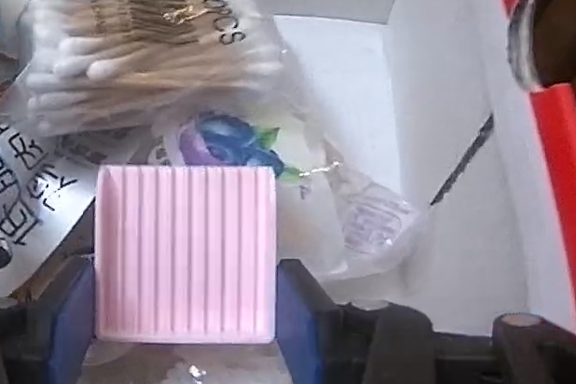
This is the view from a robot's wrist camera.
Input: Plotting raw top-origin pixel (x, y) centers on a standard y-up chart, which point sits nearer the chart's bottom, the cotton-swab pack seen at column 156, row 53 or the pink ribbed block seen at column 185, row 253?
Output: The cotton-swab pack.
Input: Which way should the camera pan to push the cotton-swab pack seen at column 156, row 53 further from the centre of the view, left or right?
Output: Right.
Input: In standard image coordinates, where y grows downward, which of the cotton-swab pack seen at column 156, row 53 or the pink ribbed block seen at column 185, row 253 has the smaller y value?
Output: The cotton-swab pack.
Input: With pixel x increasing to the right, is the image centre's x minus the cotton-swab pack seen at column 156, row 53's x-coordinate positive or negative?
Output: Positive.
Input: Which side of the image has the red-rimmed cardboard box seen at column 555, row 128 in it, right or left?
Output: Right.
